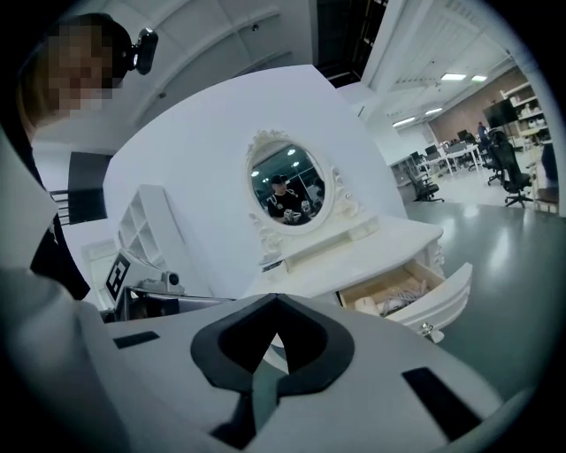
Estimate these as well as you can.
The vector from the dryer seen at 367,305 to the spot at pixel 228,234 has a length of 0.905 m.
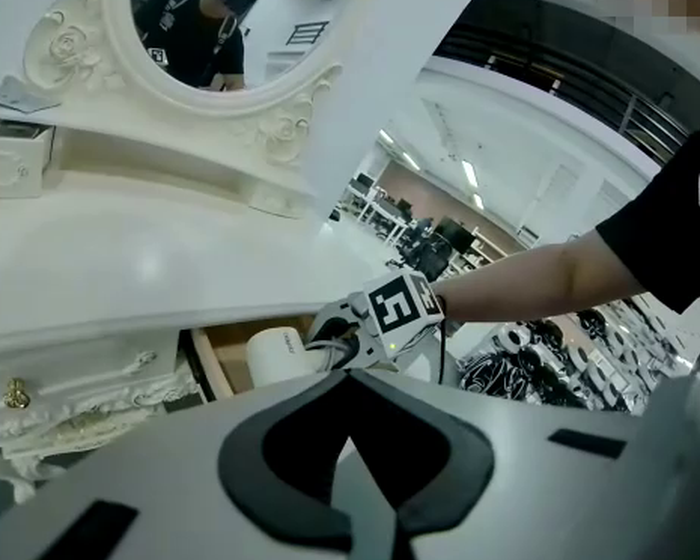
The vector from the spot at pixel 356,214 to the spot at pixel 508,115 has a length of 3.206 m.
